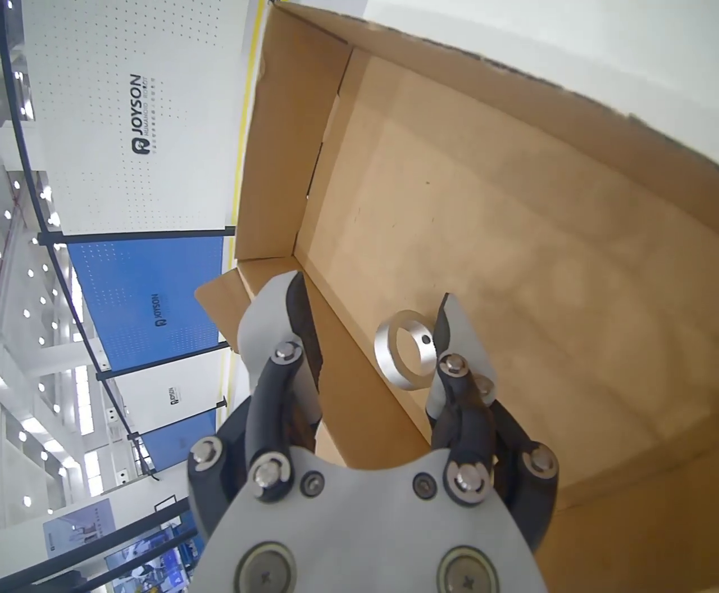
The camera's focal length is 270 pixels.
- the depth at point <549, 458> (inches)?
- Maybe 2.8 inches.
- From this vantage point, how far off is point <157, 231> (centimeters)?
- It's about 158.6 centimeters away.
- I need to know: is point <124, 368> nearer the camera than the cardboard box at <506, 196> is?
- no
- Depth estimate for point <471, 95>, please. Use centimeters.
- 13.1 centimeters.
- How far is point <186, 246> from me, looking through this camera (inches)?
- Its depth is about 68.2 inches.
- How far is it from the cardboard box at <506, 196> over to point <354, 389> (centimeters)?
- 16.6 centimeters or so.
